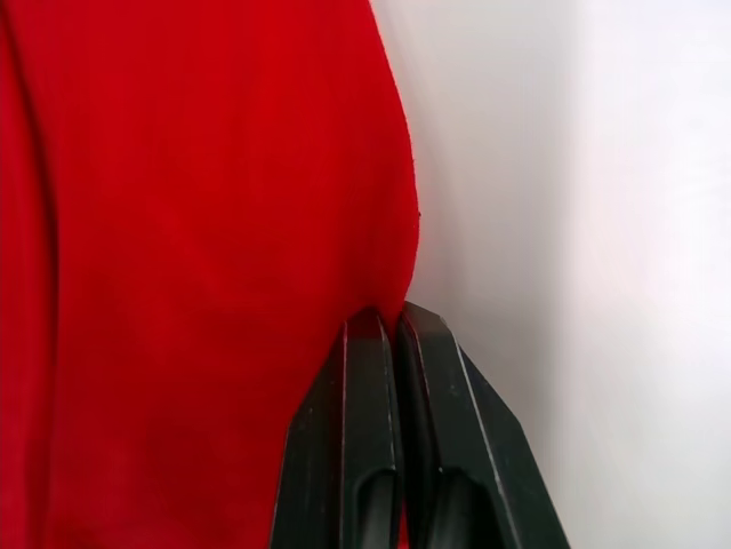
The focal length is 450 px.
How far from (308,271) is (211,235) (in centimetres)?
2.6

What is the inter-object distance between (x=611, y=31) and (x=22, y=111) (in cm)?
15.1

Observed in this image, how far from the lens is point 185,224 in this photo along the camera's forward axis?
0.11 metres

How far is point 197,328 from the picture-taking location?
10.7cm

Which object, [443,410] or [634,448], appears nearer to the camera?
[443,410]

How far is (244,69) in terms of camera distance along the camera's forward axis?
0.10 metres

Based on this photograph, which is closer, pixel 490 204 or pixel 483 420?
pixel 483 420

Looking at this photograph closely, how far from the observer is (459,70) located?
3.71 inches

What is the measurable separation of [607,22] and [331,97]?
5.7 centimetres

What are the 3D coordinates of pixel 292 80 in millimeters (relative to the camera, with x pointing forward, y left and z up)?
(98, 16, 42)

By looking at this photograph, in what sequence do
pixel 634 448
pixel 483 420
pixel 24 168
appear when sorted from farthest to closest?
pixel 24 168 > pixel 634 448 > pixel 483 420

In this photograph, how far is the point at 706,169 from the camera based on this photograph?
85mm

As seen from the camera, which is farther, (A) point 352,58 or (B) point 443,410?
(A) point 352,58

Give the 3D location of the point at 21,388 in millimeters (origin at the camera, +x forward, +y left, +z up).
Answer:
(123, 96, -33)

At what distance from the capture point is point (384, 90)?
0.09 m

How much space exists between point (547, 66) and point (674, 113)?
2.6 cm

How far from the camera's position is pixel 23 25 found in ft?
0.41

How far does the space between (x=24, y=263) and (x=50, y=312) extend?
1.6 cm

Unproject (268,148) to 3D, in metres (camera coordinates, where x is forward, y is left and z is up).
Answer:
(0.100, 0.022, 0.028)

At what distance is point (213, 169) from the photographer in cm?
10.5

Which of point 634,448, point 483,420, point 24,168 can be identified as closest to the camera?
point 483,420

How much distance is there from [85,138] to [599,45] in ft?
0.40

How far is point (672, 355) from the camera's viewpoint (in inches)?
3.39
